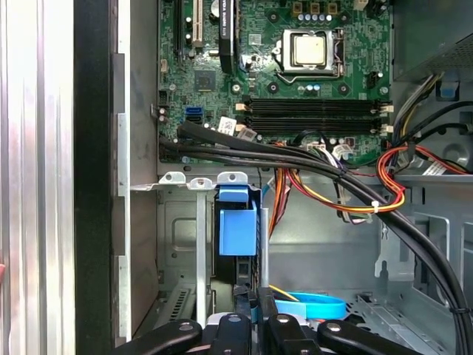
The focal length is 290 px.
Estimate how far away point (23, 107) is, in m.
0.318
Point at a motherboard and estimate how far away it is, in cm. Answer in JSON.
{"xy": [259, 70], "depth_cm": 30.7}
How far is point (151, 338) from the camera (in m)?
0.096
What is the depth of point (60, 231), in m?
0.322
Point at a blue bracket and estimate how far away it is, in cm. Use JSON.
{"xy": [239, 228], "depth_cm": 16.3}
